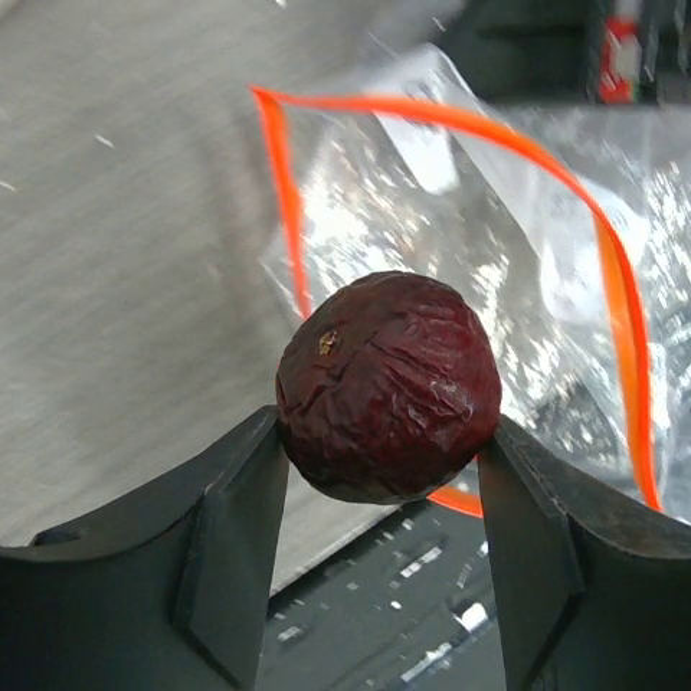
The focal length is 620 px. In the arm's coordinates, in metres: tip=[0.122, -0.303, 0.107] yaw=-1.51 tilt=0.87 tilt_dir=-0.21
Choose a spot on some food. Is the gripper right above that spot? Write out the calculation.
Food: pixel (389, 385)
Where the gripper would land: (378, 423)
Error right in the picture ≈ -0.007 m
Error up in the picture ≈ 0.012 m
Picture right, in the arm's axes = (cos(yaw), sin(yaw)) = (cos(-1.51), sin(-1.51)) = (0.061, -0.998)
Picture up, in the arm's axes = (-sin(yaw), cos(yaw)) = (0.998, 0.061)
Move = error right * picture right + error up * picture up = -0.007 * (0.061, -0.998) + 0.012 * (0.998, 0.061) = (0.012, 0.008) m
New position = tip + move = (0.122, -0.303) + (0.012, 0.008) = (0.134, -0.295) m
Distance to move = sqrt(0.012^2 + 0.008^2) = 0.014 m
Lined up (within 0.02 m)? 0.014 < 0.02, so yes
